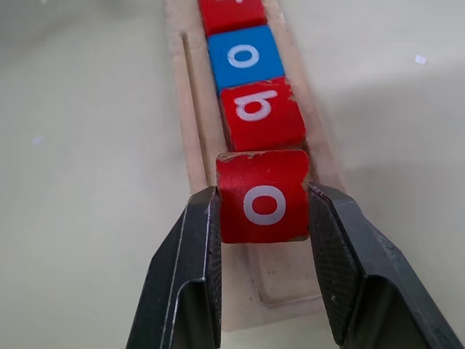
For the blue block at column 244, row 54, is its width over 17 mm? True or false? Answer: True
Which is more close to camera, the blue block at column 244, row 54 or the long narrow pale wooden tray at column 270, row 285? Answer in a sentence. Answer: The blue block at column 244, row 54 and the long narrow pale wooden tray at column 270, row 285 differ in depth, and the closer of them is the long narrow pale wooden tray.
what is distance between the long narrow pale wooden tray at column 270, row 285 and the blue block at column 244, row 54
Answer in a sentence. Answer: Between the long narrow pale wooden tray at column 270, row 285 and the blue block at column 244, row 54, the distance is 99 mm.
